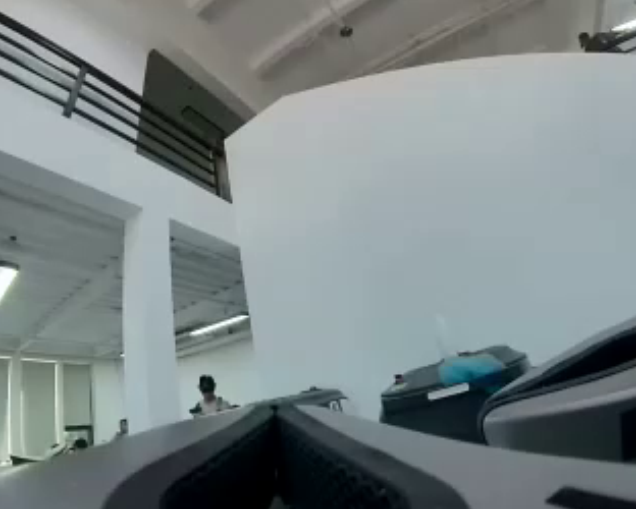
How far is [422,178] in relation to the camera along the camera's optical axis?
212.8 cm

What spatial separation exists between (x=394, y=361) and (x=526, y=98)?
207.3cm

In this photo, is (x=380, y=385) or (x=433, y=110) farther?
(x=433, y=110)

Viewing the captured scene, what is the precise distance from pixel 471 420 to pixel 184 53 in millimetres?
4322

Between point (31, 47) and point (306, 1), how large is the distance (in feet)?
14.28

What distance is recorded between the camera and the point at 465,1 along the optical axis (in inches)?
182.70

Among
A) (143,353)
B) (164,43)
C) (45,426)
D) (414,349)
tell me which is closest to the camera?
(143,353)

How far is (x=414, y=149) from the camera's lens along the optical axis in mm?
2208

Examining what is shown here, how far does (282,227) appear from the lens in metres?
2.52

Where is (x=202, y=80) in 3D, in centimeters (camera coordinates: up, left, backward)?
(234.1, 147.2, -357.7)

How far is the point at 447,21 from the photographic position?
4.98m

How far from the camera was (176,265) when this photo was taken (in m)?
3.17

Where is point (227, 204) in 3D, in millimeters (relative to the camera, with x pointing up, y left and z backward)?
(466, 830, -2728)

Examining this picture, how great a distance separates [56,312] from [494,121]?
5.37 metres

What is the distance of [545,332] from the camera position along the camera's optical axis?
1.57 metres

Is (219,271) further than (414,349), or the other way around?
(219,271)

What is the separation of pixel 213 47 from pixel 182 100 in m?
1.16

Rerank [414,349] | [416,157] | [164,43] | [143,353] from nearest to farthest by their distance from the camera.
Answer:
[143,353]
[414,349]
[416,157]
[164,43]

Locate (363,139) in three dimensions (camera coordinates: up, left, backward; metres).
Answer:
(0.927, -0.382, -2.415)

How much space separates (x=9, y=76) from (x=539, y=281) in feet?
11.68

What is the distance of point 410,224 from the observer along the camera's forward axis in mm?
2077

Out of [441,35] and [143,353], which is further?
[441,35]

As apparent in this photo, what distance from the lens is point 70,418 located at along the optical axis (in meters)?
4.51
